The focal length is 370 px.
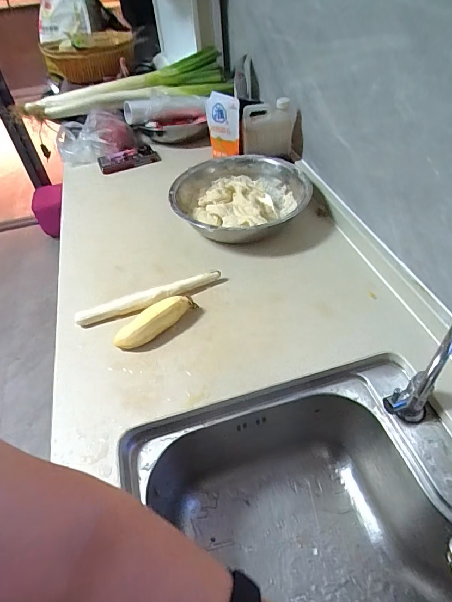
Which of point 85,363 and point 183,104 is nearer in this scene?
point 85,363

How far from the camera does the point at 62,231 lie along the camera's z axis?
0.86m

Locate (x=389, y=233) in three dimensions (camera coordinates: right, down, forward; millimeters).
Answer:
(292, -121, 661)

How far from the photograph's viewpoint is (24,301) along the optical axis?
5.955 feet

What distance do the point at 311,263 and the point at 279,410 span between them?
0.30 meters

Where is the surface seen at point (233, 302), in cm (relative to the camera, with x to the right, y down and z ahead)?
(1.4, 0.2, 67.0)

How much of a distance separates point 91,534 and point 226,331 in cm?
42.5

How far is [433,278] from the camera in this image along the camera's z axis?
0.60m

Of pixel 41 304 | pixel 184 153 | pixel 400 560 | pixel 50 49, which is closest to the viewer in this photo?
pixel 400 560

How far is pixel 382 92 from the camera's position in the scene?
0.59m

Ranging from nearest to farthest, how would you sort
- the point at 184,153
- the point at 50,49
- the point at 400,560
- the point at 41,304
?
1. the point at 400,560
2. the point at 184,153
3. the point at 50,49
4. the point at 41,304

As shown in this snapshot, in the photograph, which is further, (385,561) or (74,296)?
(74,296)

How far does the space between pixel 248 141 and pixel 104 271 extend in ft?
1.54

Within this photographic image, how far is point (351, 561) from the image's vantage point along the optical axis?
1.900ft

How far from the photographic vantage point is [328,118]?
0.78 m

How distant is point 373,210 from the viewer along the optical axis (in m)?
0.70

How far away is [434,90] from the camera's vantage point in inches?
19.27

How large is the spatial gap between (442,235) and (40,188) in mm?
2160

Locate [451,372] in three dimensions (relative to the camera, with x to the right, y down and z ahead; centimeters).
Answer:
(31.2, 9.9, 51.2)

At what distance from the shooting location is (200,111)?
1061mm

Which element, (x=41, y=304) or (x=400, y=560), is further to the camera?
(x=41, y=304)

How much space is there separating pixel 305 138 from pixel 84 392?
2.418 feet

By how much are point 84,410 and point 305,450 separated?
1.225 ft
